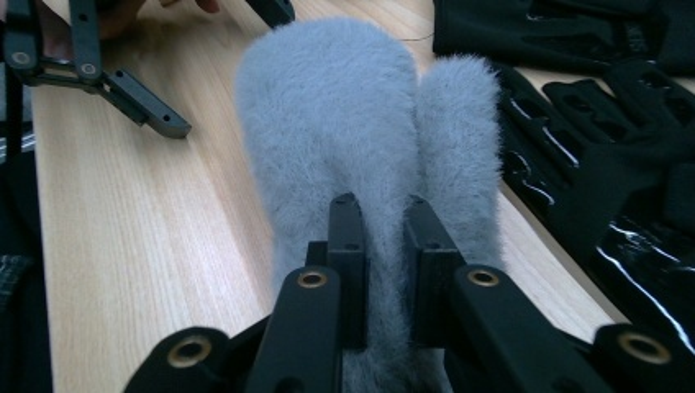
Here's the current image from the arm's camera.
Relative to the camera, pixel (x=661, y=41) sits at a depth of 0.18 metres.
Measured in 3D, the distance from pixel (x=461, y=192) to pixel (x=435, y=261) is 0.06 metres.
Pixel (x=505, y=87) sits 0.17 metres from the camera.
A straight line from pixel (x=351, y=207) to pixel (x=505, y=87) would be 0.12 metres long.
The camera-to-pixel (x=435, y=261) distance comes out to 0.08 metres.
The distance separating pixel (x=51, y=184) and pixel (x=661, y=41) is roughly 0.32 metres.
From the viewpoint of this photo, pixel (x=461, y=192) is 0.13 metres away.
